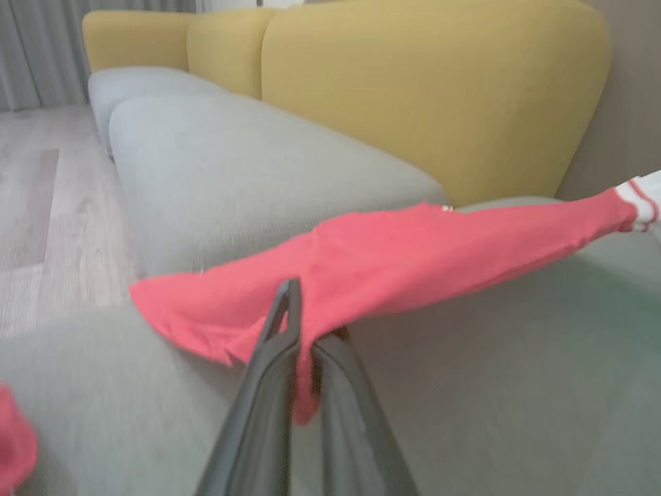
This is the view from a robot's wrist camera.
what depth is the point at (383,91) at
879 mm
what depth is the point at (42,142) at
1804 mm
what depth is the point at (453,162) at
754 mm
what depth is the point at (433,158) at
791 mm
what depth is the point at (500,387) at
224 mm
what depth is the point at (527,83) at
632 mm
